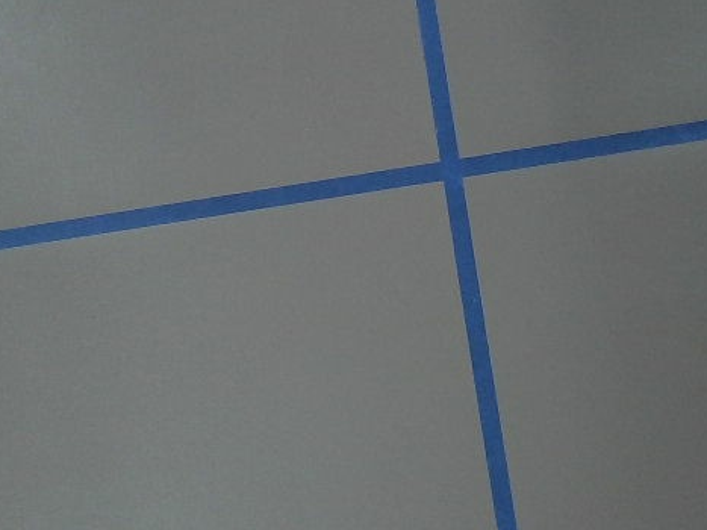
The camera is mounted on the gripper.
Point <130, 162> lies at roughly 0.369 m from the camera.
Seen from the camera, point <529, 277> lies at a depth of 0.361 m.
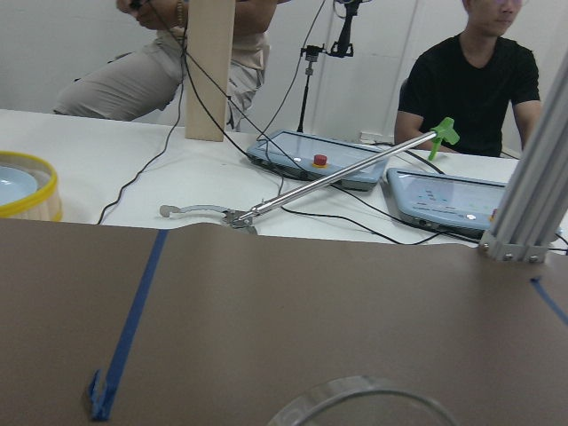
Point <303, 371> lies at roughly 0.298 m from the camera.
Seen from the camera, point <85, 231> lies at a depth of 0.418 m.
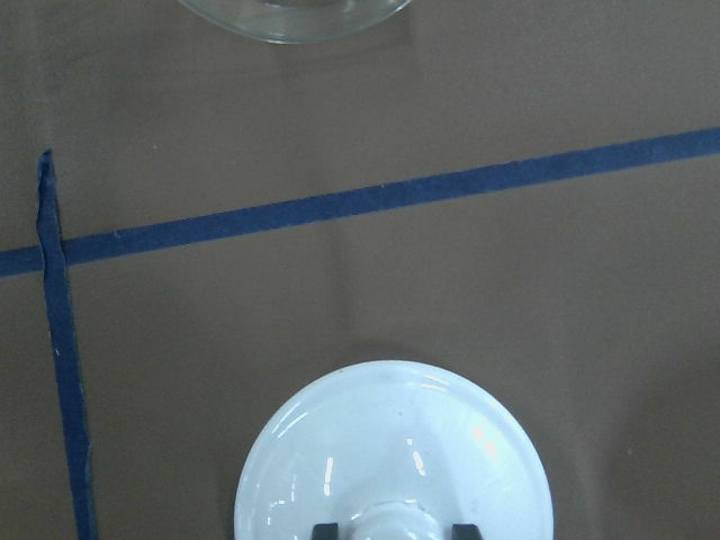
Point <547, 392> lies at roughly 0.191 m from the camera.
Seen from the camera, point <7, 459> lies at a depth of 0.192 m.
